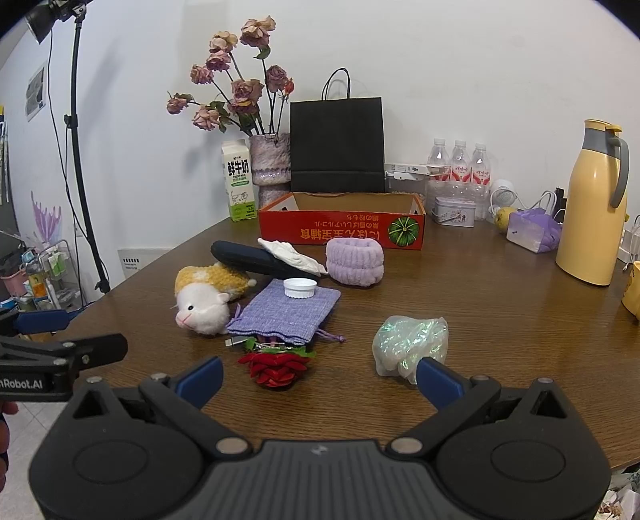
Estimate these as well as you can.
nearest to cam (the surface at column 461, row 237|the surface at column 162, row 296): The surface at column 162, row 296.
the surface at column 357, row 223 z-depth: 54.3 cm.
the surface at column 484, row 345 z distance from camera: 28.8 cm.
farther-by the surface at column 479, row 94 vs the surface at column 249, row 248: 22.1 cm.
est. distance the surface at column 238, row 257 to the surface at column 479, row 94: 79.3 cm.
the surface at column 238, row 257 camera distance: 37.7 cm.
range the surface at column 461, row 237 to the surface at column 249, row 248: 47.2 cm.
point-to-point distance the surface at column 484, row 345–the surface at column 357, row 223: 33.4 cm.
